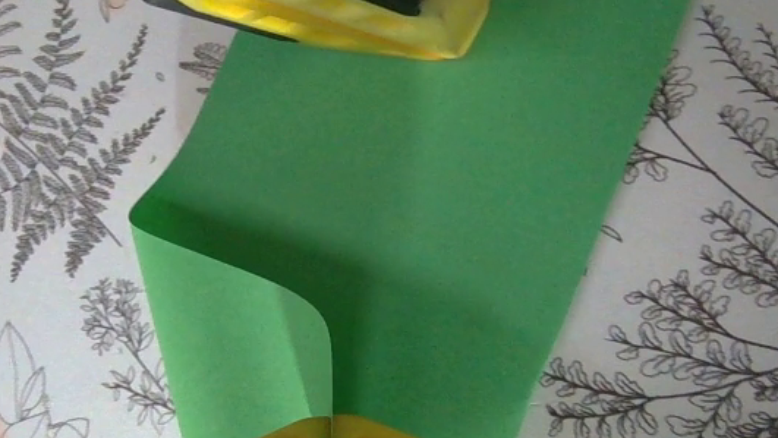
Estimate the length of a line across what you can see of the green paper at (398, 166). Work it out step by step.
True span ≈ 9.6 cm
Opposite edges: (211, 92), (593, 243)
Span in pixels = √((593 - 211)² + (243 - 92)²) = 411 px
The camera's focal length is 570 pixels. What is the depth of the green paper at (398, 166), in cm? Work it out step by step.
Depth = focal length · true span / span in pixels = 570 · 9.6 / 411 = 13.3 cm
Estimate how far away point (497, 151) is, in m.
0.118
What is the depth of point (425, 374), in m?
0.113
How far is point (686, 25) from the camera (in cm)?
11.4
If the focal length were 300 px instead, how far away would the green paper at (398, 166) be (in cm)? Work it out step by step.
Depth = focal length · true span / span in pixels = 300 · 9.6 / 411 = 7.0 cm
